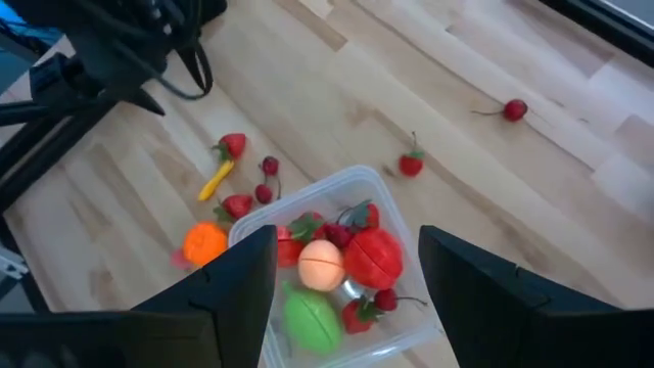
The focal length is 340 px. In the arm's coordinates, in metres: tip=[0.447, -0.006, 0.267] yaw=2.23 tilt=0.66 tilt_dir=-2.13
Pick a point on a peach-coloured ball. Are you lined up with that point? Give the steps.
Peach-coloured ball: at (321, 269)
Spot straight below the gripper: (396, 259)
Offset right in the picture ≈ -0.072 m
Offset up in the picture ≈ -0.008 m
Picture right, in the arm's axes = (cos(yaw), sin(yaw)) = (cos(2.23), sin(2.23)) = (-0.612, 0.790)
Picture up, in the arm's axes = (-sin(yaw), cos(yaw)) = (-0.790, -0.612)
Move = offset right × picture right + offset up × picture up = -0.072 × (-0.612, 0.790) + (-0.008) × (-0.790, -0.612) = (0.050, -0.052) m
Goal = tip + move = (0.447, -0.006) + (0.050, -0.052) = (0.497, -0.058) m
Length of the move = √(0.050² + (-0.052)²) = 0.072 m
Lined up (within 0.02 m)? 0.072 ≥ 0.02, so no
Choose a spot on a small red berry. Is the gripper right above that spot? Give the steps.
Small red berry: at (262, 190)
Spot straight below the gripper: (396, 259)
Offset right in the picture ≈ -0.157 m
Offset up in the picture ≈ 0.083 m
Picture right, in the arm's axes = (cos(yaw), sin(yaw)) = (cos(2.23), sin(2.23)) = (-0.612, 0.790)
Picture up, in the arm's axes = (-sin(yaw), cos(yaw)) = (-0.790, -0.612)
Move = offset right × picture right + offset up × picture up = -0.157 × (-0.612, 0.790) + 0.083 × (-0.790, -0.612) = (0.031, -0.175) m
Goal = tip + move = (0.447, -0.006) + (0.031, -0.175) = (0.478, -0.181) m
Length of the move = √(0.031² + (-0.175)²) = 0.178 m
Lined up (within 0.02 m)? 0.178 ≥ 0.02, so no
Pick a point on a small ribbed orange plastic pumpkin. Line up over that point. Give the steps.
Small ribbed orange plastic pumpkin: at (205, 241)
Spot straight below the gripper: (396, 259)
Offset right in the picture ≈ -0.211 m
Offset up in the picture ≈ 0.021 m
Picture right, in the arm's axes = (cos(yaw), sin(yaw)) = (cos(2.23), sin(2.23)) = (-0.612, 0.790)
Picture up, in the arm's axes = (-sin(yaw), cos(yaw)) = (-0.790, -0.612)
Move = offset right × picture right + offset up × picture up = -0.211 × (-0.612, 0.790) + 0.021 × (-0.790, -0.612) = (0.113, -0.180) m
Goal = tip + move = (0.447, -0.006) + (0.113, -0.180) = (0.560, -0.186) m
Length of the move = √(0.113² + (-0.180)²) = 0.213 m
Lined up already (within 0.02 m)? 0.213 ≥ 0.02, so no
